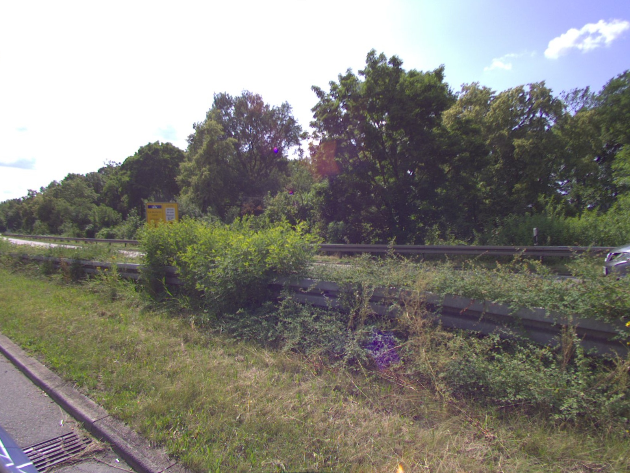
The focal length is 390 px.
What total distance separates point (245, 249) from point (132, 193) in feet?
257

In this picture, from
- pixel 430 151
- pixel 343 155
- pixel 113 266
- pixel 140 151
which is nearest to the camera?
pixel 113 266

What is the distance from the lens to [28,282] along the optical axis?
419 inches

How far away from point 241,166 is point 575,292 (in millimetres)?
46684

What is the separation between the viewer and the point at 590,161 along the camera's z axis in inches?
1182

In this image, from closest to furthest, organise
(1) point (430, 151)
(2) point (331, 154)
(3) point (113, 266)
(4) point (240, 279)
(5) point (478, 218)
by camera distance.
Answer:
(4) point (240, 279) < (3) point (113, 266) < (1) point (430, 151) < (2) point (331, 154) < (5) point (478, 218)

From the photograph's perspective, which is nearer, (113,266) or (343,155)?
(113,266)

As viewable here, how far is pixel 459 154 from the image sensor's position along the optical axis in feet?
54.7

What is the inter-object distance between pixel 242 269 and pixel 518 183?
32.4m

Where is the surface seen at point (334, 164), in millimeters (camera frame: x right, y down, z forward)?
(956, -3445, 19257)

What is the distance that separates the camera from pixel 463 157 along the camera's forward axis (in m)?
17.5

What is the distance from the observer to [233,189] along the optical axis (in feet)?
131

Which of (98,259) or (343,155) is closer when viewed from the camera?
(98,259)

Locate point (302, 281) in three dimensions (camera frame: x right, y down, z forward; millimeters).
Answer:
(-143, 515, 4627)

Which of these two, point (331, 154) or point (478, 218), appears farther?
point (478, 218)

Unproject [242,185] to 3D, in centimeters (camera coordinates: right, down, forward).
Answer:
(-737, -505, 3981)

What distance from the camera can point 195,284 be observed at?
5646mm

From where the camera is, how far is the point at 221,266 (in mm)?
5105

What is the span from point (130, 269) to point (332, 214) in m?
15.0

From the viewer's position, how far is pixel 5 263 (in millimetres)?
14241

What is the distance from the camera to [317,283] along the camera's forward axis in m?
4.45

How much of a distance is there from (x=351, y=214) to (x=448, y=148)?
5.93 meters

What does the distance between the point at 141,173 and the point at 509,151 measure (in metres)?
58.7
